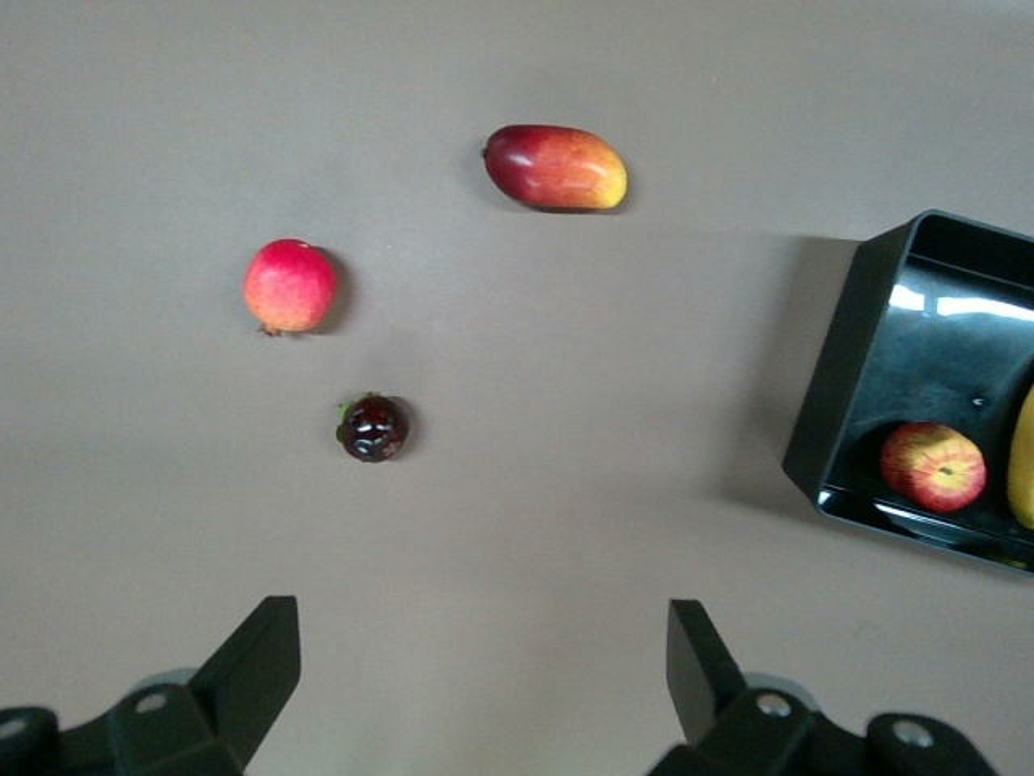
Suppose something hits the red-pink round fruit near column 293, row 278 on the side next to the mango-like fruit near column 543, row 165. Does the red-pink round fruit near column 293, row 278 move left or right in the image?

left

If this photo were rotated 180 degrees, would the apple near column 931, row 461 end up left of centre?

yes

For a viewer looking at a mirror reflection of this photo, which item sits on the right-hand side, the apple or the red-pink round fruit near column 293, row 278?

the red-pink round fruit

